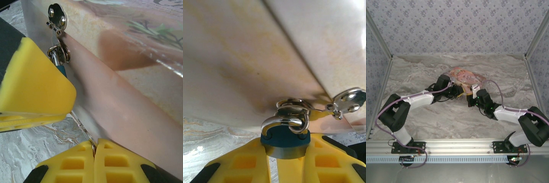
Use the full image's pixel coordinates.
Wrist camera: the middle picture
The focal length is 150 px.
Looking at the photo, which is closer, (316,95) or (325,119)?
(316,95)

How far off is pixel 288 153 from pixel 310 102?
2.8 cm

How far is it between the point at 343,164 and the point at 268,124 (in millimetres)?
35

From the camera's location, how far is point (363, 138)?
0.583 m

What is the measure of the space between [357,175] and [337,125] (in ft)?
0.179

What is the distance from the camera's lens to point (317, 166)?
60mm

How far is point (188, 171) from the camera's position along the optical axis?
0.157m

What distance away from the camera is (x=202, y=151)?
0.547 ft

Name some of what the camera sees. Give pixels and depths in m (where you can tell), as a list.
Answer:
- padlock [283, 138]: 0.076 m
- box [254, 57]

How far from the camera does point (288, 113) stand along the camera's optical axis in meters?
0.067

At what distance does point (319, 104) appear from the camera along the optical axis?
71 mm

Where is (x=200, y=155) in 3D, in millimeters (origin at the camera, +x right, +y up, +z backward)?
(-80, -69, -165)

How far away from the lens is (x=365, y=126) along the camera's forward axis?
10.0 centimetres

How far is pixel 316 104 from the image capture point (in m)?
0.071

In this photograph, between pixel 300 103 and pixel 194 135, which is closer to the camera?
pixel 300 103

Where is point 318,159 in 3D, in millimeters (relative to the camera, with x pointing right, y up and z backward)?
(20, -31, -67)

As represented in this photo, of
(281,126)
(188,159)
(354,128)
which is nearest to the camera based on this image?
(281,126)

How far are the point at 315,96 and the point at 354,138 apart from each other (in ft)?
2.148
